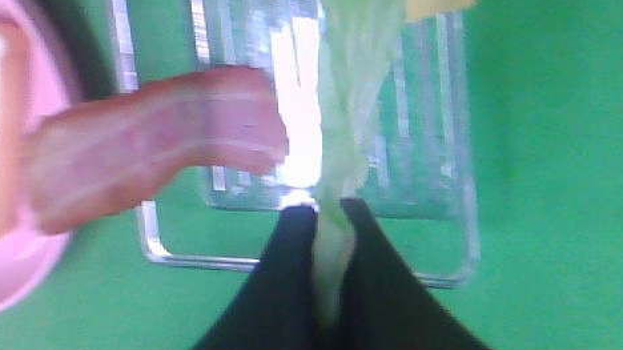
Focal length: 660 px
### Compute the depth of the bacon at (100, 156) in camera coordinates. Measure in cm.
25.1 centimeters.

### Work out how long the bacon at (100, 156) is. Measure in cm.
10.7 centimeters.

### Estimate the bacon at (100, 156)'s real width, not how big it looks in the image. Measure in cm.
4.1 centimeters.

